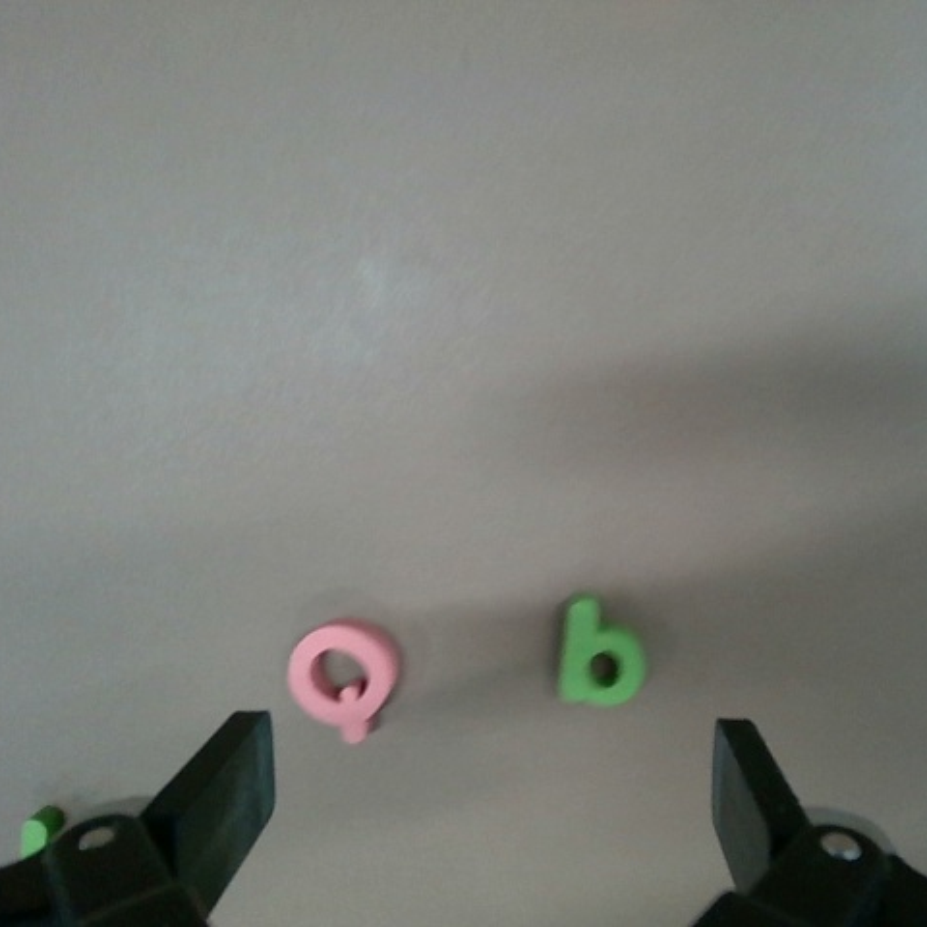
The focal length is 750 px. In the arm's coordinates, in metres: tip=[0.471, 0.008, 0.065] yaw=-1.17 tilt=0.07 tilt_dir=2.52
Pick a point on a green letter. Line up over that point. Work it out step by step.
Green letter: pixel (597, 657)
Where the gripper would land: (523, 638)
Error right in the image ≈ 0.024 m
Error up in the image ≈ -0.006 m
Image right, in the arm's axes = (cos(yaw), sin(yaw)) = (cos(-1.17), sin(-1.17)) = (0.390, -0.921)
Image up, in the arm's axes = (-sin(yaw), cos(yaw)) = (0.921, 0.390)
Move = error right × image right + error up × image up = 0.024 × (0.390, -0.921) + (-0.006) × (0.921, 0.390) = (0.004, -0.024) m
Goal = tip + move = (0.471, 0.008) + (0.004, -0.024) = (0.475, -0.016) m
Length of the move = √(0.004² + (-0.024)²) = 0.024 m
Lined up to begin with (within 0.02 m)? 0.024 ≥ 0.02, so no
